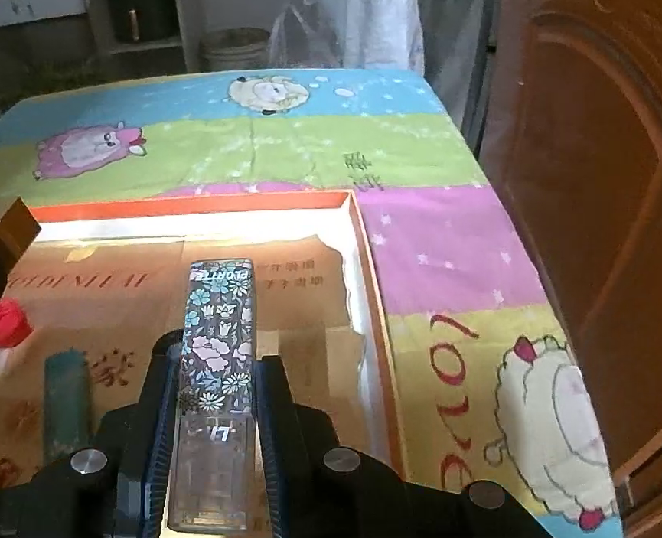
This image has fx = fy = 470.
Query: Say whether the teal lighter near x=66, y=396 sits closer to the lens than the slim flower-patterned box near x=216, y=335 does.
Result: No.
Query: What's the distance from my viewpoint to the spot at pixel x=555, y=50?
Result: The range from the camera to the spot at pixel x=555, y=50 is 68.6cm.
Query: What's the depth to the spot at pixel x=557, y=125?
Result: The camera sees the spot at pixel x=557, y=125 at a depth of 72.3cm.
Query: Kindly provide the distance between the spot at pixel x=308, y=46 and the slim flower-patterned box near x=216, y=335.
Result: Taking depth into account, the spot at pixel x=308, y=46 and the slim flower-patterned box near x=216, y=335 are 124.9cm apart.
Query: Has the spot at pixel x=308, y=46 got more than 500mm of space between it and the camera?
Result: Yes.
